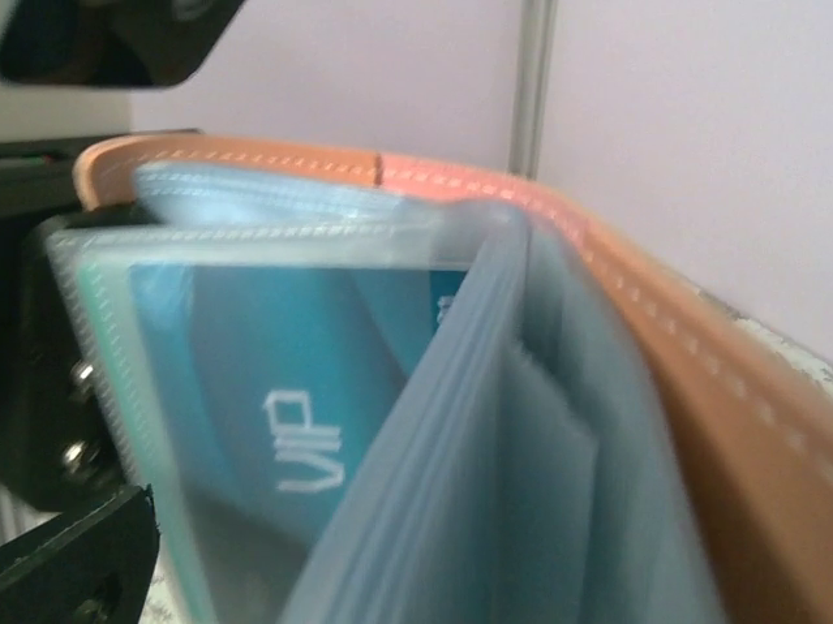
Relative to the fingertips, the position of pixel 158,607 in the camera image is lower.
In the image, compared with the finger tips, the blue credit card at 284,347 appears higher.
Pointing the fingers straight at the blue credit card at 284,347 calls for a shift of 20mm left and 31mm up.
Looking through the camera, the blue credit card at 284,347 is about 84mm away.
